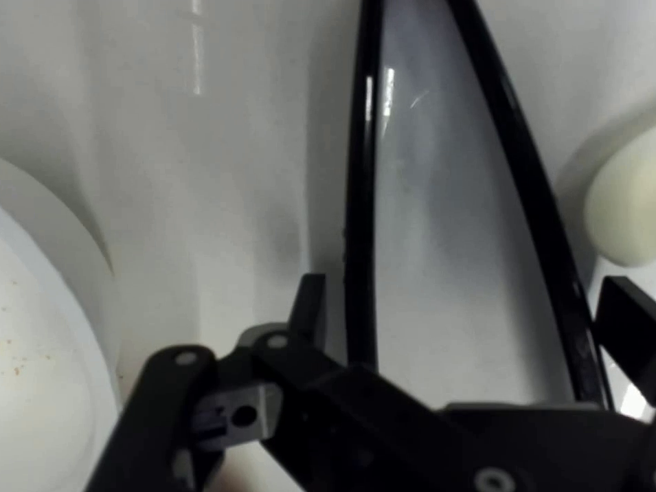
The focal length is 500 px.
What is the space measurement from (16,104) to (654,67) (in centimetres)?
19.2

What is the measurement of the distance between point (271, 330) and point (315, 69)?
0.078m

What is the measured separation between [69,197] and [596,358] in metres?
0.183

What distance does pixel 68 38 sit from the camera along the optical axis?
0.157 m

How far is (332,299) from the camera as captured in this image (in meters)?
0.177

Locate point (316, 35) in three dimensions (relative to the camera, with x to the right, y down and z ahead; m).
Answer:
(-0.003, -0.060, 0.145)

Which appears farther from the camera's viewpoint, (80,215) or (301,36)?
(80,215)

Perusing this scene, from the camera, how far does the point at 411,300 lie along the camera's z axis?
0.173 m

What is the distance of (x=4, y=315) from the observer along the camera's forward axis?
0.656 feet

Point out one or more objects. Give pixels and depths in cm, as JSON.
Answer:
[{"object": "long black utensil", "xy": [360, 205], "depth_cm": 15.8}, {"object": "cream spoon", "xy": [655, 198], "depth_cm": 14.0}]

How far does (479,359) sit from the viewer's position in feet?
0.583

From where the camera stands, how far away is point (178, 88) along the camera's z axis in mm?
158

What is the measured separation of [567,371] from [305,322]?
106 mm

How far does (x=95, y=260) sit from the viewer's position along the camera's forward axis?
0.530 feet

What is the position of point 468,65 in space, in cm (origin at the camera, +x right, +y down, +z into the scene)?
(4.0, -5.1, 14.1)

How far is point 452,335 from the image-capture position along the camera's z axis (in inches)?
6.92

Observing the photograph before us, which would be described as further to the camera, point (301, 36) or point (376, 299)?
point (376, 299)

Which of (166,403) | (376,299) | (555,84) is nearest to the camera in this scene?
(166,403)
